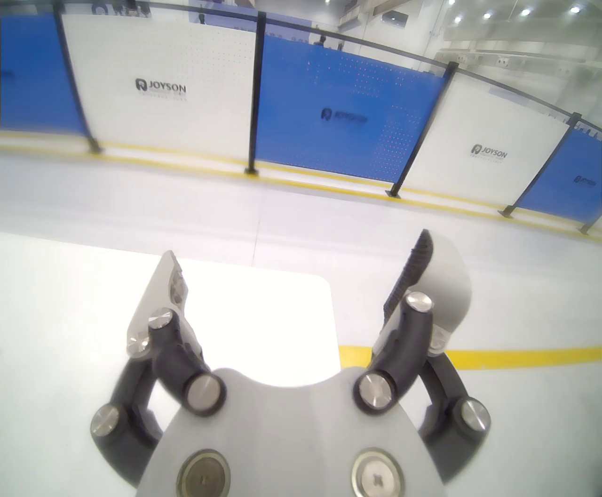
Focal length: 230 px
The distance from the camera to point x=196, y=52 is 1.57 metres.
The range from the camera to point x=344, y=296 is 1.27 metres.
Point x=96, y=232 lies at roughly 1.32 metres from the camera.
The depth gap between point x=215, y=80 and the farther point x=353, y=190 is 0.44 metres.
